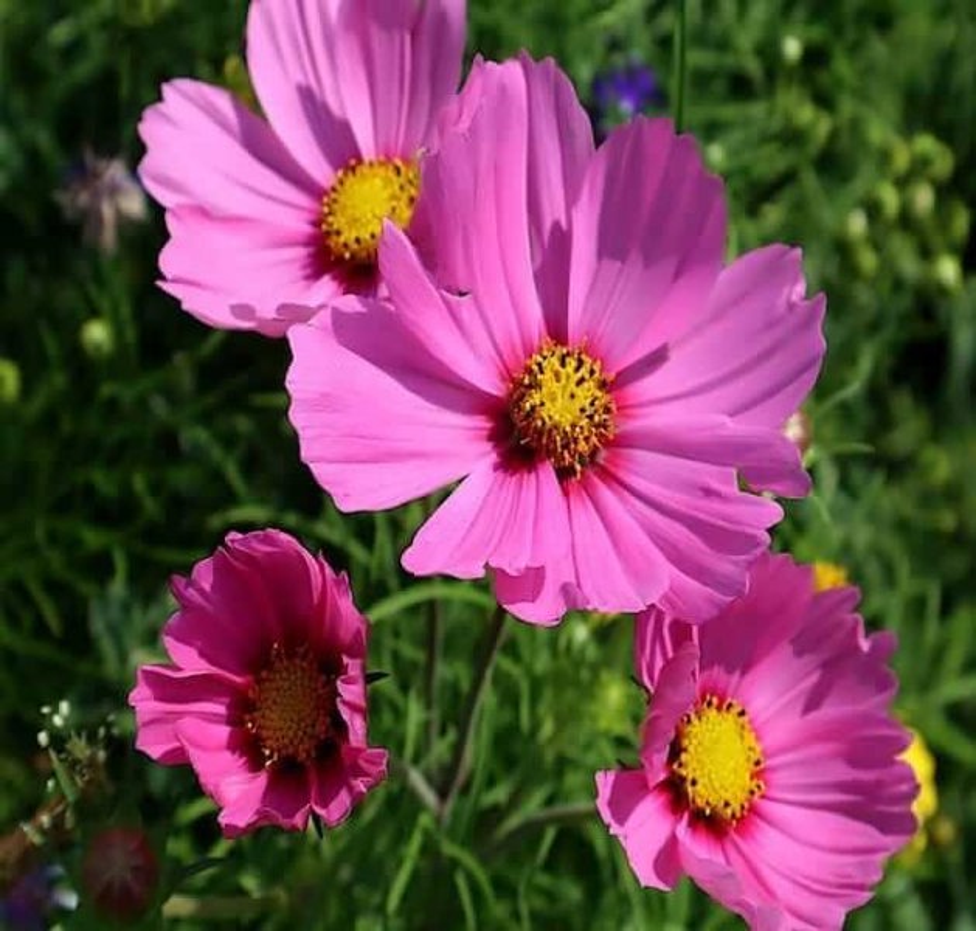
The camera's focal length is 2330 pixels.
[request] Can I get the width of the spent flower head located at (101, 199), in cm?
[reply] 2.0 centimetres.
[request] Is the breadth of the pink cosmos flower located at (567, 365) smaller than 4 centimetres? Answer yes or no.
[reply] No.
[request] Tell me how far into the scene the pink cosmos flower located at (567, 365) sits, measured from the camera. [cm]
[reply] 33.0 centimetres.
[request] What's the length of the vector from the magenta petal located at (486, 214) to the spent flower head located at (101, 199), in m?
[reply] 0.163 metres.
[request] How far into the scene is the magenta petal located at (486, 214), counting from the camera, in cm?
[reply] 31.3 centimetres.
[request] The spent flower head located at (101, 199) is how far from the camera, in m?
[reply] 0.456 metres.
